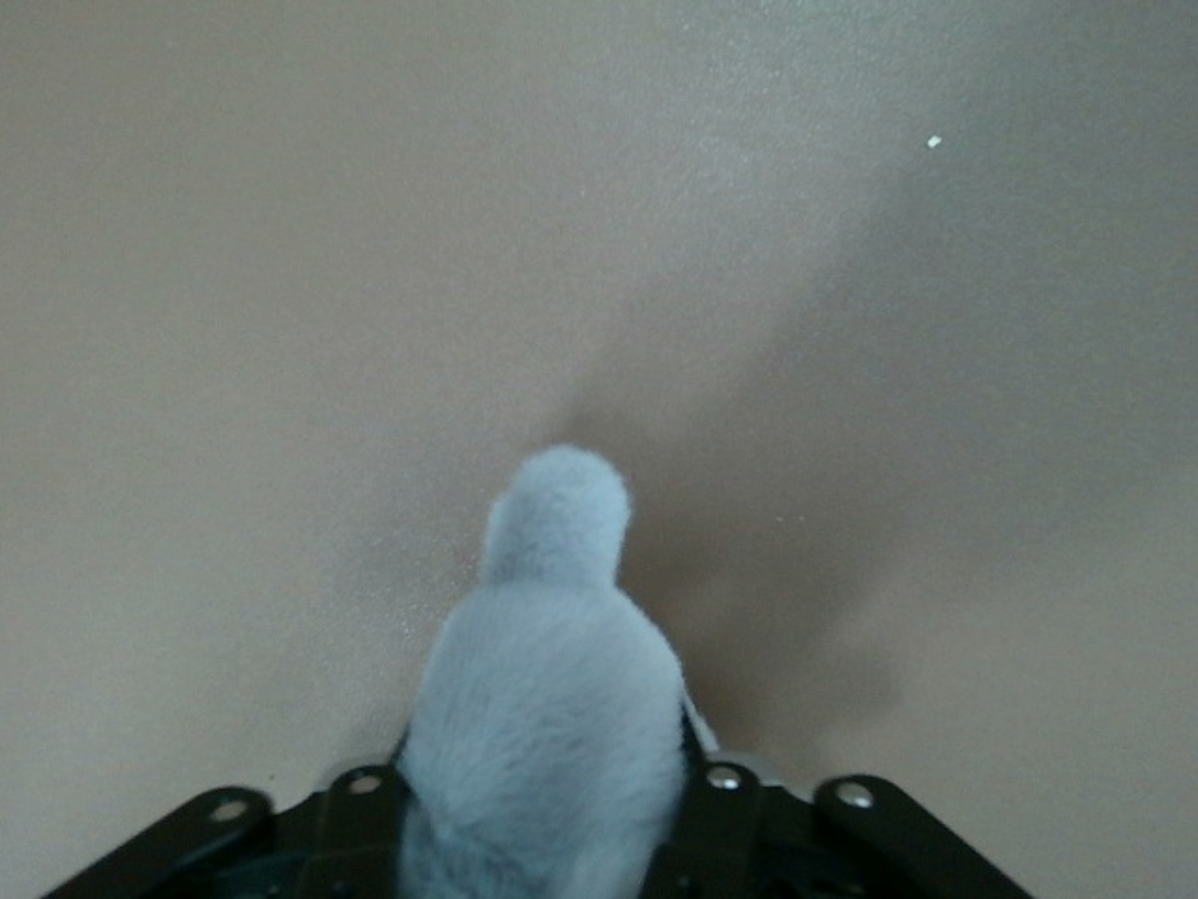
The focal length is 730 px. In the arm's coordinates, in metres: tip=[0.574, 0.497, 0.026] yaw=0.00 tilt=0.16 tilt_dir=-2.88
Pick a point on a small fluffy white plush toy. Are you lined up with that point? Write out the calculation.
Small fluffy white plush toy: at (547, 693)
Going straight down, the gripper lands at: (575, 666)
Error right in the picture ≈ 0.008 m (measured in the arm's xy plane; from this camera angle, the point appears left of the landing spot)
Error up in the picture ≈ 0.027 m (measured in the arm's xy plane; from this camera angle, the point appears below the landing spot)
Picture right, in the arm's axes = (cos(yaw), sin(yaw)) = (cos(0.00), sin(0.00)) = (1.000, 0.000)
Picture up, in the arm's axes = (-sin(yaw), cos(yaw)) = (0.000, 1.000)
Move = error right * picture right + error up * picture up = 0.008 * (1.000, 0.000) + 0.027 * (0.000, 1.000) = (0.008, 0.027) m
Goal = tip + move = (0.574, 0.497) + (0.008, 0.027) = (0.582, 0.524) m
Length of the move = sqrt(0.008^2 + 0.027^2) = 0.028 m
Lined up (within 0.02 m)? 0.028 >= 0.02, so no
